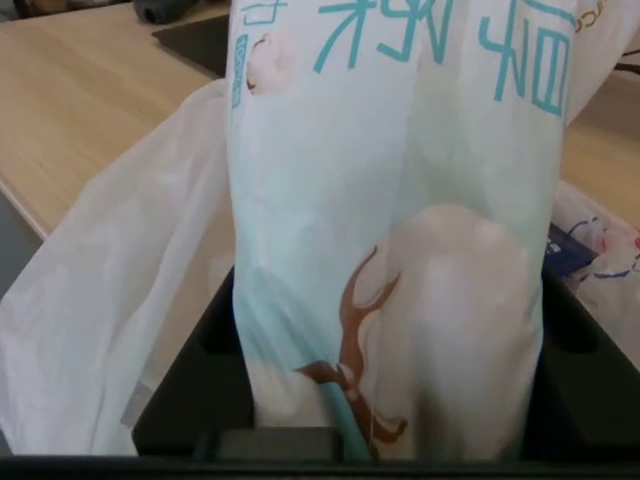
Quick sanity check: point (16, 42) more than 20 cm out from the camera?
Answer: yes
Estimate the distance from the camera to point (194, 36). No need to be exact.
Answer: approx. 51 cm
In terms of distance from the camera, by what margin does point (72, 130) exceed point (35, 203)? No need to be exact.
Answer: approx. 7 cm
How far is point (611, 102) to point (35, 203)? No need to be exact.
Answer: approx. 47 cm
Distance of point (226, 378) from the lens? No need to be exact.
Answer: approx. 8 cm
What's the distance to point (42, 47) from the camera position? No need to be exact.
Answer: approx. 51 cm
